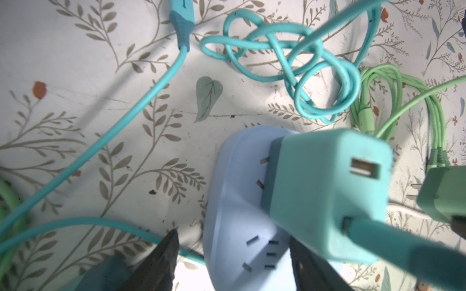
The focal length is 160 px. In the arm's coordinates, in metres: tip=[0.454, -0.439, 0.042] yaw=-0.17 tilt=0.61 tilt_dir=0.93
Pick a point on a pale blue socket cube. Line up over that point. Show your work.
Pale blue socket cube: at (242, 214)
Spot straight below the gripper: (231, 239)
Offset right in the image ~ 0.004 m
Offset up in the image ~ 0.015 m
Image right, in the arm's axes = (cos(yaw), sin(yaw)) = (cos(-0.17), sin(-0.17)) = (0.986, -0.169)
Image up, in the arm's axes = (-sin(yaw), cos(yaw)) = (0.169, 0.986)
Move = offset right * image right + offset up * image up = 0.004 * (0.986, -0.169) + 0.015 * (0.169, 0.986) = (0.006, 0.014) m
Goal = tip + move = (0.454, -0.439) + (0.006, 0.014) = (0.460, -0.425) m
Distance to move = sqrt(0.006**2 + 0.014**2) = 0.015 m
Lined up before the move (within 0.02 m)? 0.015 < 0.02, so yes
